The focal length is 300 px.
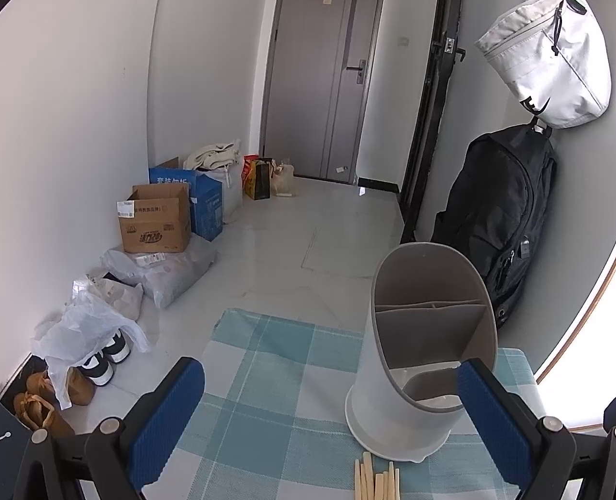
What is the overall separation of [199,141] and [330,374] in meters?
1.67

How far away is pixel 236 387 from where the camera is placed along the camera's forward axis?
28.6 centimetres

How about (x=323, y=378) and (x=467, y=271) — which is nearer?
(x=467, y=271)

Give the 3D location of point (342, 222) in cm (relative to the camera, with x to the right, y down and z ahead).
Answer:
(20.5, -16.8, 178.2)

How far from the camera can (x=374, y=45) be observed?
1.91 metres

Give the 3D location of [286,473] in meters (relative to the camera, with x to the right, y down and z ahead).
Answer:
(-0.023, 0.195, 0.207)

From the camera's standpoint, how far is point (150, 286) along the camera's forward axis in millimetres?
925

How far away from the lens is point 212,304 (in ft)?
3.34

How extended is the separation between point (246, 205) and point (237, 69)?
101.9 centimetres

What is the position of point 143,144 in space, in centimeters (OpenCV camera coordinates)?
(-70.4, -46.5, 107.8)

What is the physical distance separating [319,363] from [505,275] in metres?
0.36

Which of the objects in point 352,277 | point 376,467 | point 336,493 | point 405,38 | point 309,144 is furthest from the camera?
point 309,144

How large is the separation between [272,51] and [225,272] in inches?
77.49

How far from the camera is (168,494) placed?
167mm

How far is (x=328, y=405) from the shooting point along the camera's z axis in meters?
0.28

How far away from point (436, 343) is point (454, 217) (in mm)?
415

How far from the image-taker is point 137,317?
0.89m

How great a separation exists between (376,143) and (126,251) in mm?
2029

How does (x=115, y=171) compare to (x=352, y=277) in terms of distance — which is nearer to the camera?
(x=115, y=171)

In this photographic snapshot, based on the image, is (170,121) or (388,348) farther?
(170,121)

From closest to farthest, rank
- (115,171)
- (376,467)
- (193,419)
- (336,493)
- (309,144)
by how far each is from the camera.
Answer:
(336,493)
(376,467)
(193,419)
(115,171)
(309,144)

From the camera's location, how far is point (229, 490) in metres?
0.18

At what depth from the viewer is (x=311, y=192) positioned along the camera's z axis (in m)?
2.20
